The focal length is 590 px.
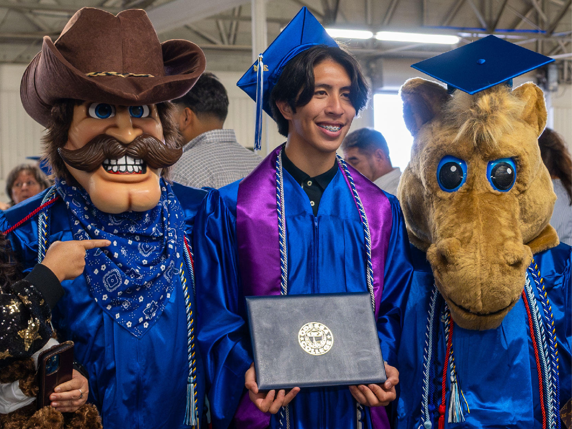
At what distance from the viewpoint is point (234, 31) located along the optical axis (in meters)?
9.70

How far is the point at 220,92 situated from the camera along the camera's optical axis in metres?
3.35

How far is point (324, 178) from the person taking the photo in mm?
1935

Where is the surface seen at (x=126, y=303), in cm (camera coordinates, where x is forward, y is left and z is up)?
(175, 47, -26)

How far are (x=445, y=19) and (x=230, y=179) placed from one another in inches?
301

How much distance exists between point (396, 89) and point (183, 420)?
911 cm

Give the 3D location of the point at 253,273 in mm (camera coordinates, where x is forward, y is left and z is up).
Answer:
(1789, 99, -178)

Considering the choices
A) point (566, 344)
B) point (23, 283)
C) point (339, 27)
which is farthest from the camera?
point (339, 27)

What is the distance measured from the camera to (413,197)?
184 centimetres

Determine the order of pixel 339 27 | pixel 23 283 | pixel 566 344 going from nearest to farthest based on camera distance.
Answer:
1. pixel 23 283
2. pixel 566 344
3. pixel 339 27

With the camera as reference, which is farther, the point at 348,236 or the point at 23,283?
the point at 348,236

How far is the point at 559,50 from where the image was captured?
10461 mm

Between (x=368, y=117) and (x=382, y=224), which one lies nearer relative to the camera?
(x=382, y=224)

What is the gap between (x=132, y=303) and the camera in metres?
1.76

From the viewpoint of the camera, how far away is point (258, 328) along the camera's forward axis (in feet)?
5.12

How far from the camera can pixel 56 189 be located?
1882 millimetres

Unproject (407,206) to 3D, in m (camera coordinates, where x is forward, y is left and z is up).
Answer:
(1.89, -0.39, 0.02)

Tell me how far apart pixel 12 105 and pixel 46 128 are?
853 cm

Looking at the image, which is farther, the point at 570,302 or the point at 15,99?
the point at 15,99

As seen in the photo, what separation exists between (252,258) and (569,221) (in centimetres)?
228

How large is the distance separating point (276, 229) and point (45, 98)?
2.63ft

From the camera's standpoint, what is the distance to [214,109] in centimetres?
330

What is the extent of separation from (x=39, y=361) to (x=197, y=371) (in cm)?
48
